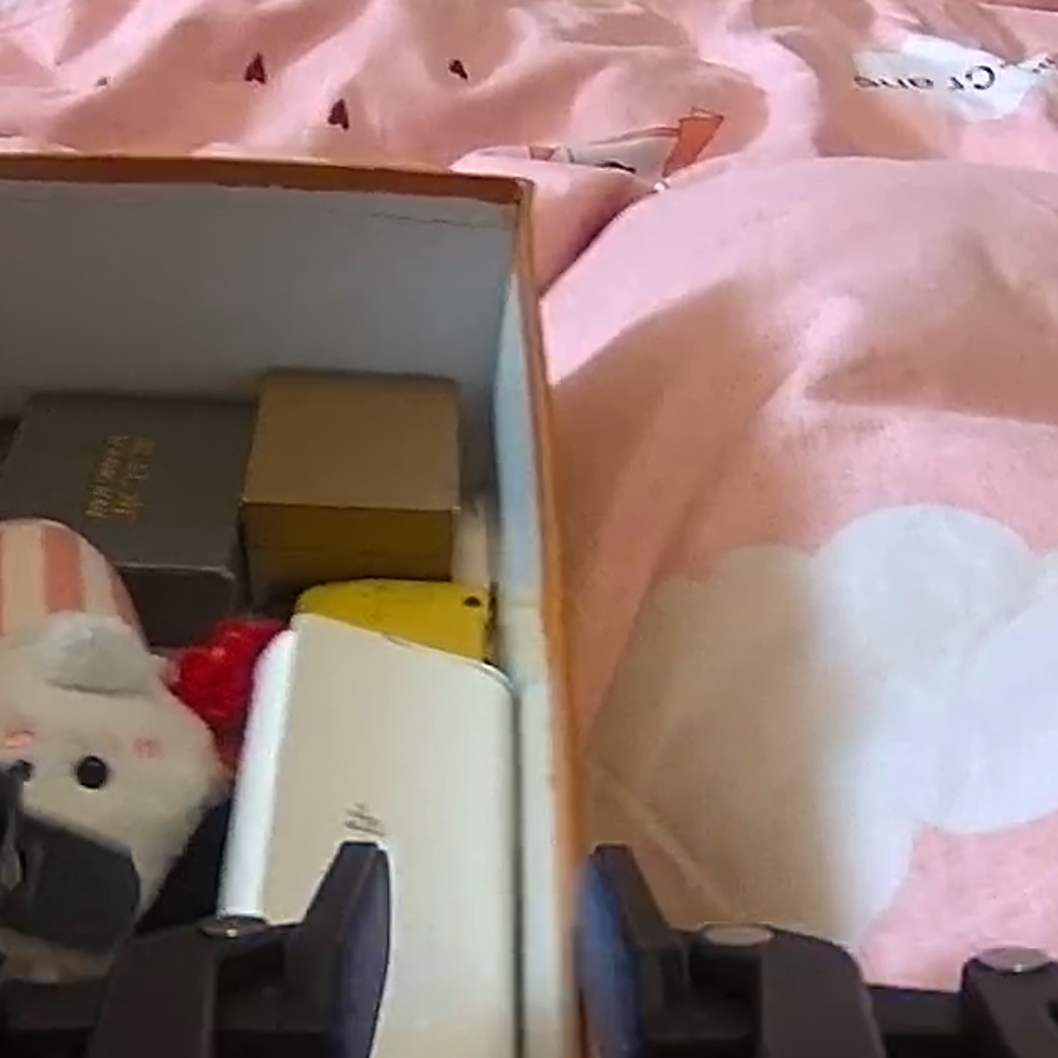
Is the tan box located at (354, 469) small enough across to fit a 30 mm opening? Yes or no?
no
